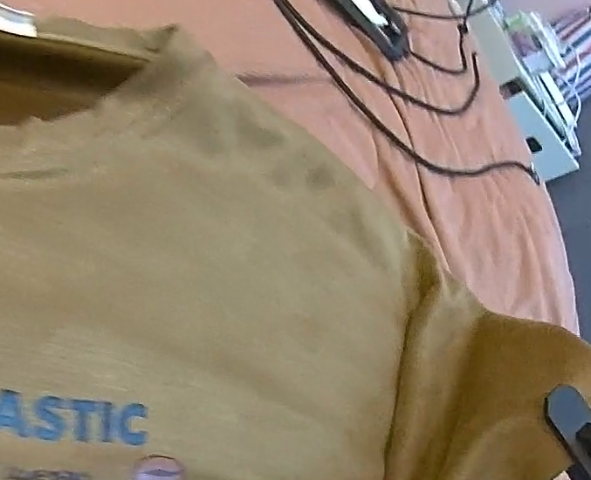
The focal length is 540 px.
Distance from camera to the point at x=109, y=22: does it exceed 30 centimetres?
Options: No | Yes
No
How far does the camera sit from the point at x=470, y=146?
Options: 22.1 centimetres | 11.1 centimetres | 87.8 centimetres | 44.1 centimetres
44.1 centimetres
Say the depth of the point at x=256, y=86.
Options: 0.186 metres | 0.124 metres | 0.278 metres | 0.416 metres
0.278 metres
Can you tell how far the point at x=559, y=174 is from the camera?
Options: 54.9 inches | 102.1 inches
54.9 inches
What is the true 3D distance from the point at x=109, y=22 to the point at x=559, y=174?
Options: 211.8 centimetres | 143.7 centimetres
143.7 centimetres
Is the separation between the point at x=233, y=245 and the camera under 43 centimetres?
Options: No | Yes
Yes
